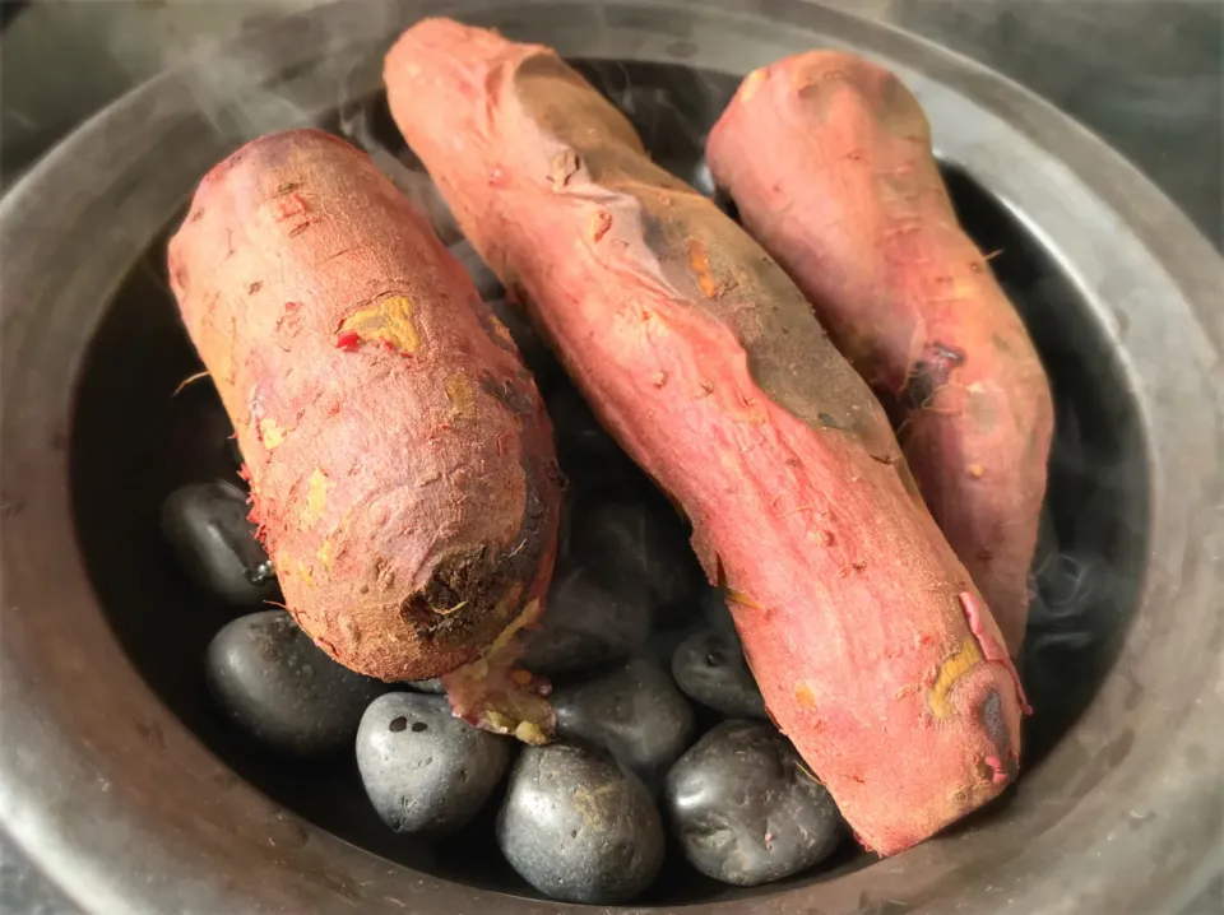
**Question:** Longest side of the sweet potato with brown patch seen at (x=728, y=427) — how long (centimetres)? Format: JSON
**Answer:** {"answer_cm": 17.0}

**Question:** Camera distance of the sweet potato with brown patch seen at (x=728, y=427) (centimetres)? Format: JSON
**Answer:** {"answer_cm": 25.6}

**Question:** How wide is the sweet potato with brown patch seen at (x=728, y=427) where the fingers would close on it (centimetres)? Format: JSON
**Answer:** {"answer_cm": 3.9}

